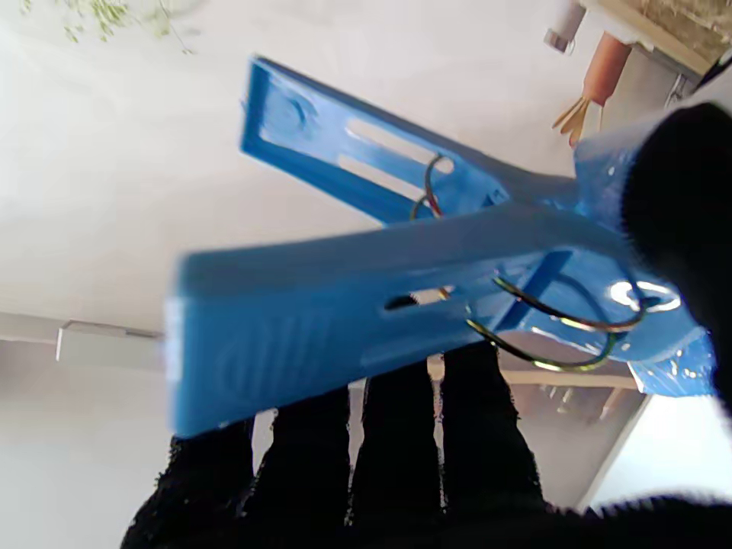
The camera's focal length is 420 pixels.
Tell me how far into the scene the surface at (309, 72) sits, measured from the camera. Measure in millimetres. 548 mm
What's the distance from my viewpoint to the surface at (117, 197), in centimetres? 54.7 cm
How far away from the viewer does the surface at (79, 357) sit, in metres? 0.610 m
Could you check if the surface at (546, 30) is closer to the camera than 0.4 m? no
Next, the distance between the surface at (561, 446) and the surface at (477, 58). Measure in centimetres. 85.0 cm
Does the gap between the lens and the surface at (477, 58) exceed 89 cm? no
